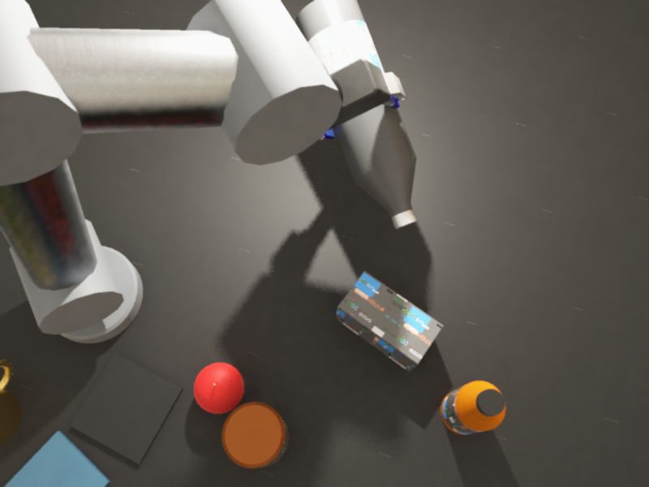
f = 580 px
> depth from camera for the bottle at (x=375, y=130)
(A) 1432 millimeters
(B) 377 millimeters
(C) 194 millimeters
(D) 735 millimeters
(D) 735 millimeters
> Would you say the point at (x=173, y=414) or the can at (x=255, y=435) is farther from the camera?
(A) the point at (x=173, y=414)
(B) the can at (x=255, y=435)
(A) the point at (x=173, y=414)
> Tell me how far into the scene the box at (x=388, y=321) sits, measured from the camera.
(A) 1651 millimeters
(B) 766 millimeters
(B) 766 millimeters
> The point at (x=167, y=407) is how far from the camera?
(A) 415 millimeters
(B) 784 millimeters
(B) 784 millimeters
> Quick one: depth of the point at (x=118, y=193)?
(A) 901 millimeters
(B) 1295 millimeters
(A) 901 millimeters
